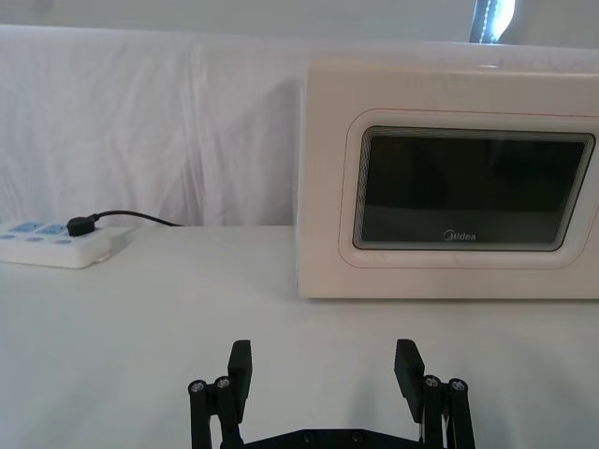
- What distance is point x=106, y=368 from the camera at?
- 31.2 centimeters
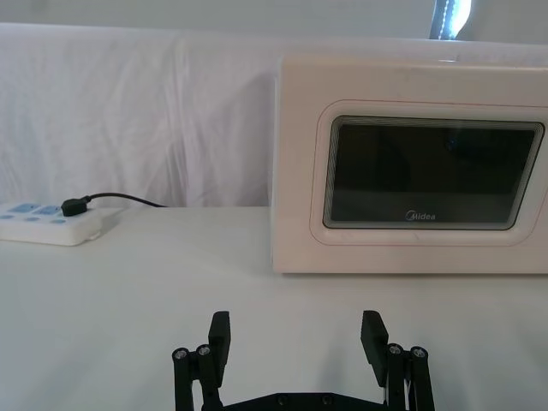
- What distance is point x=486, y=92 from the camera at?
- 32.9 centimeters
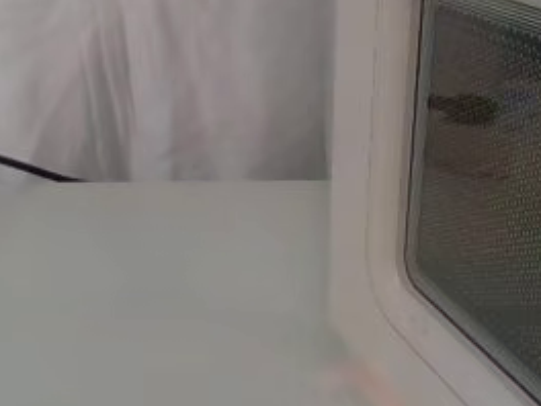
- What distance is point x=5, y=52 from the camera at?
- 65.8 centimeters
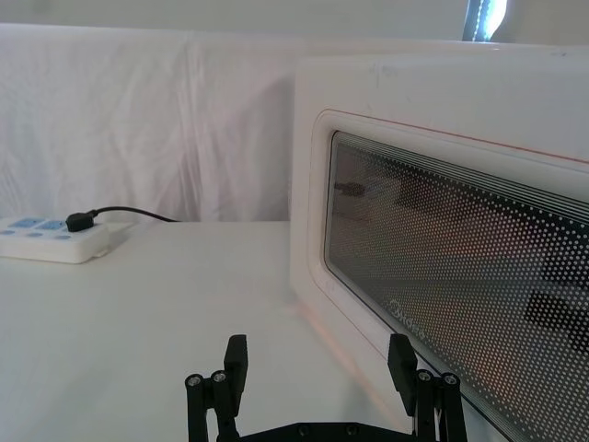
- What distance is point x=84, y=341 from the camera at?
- 33.6 centimeters
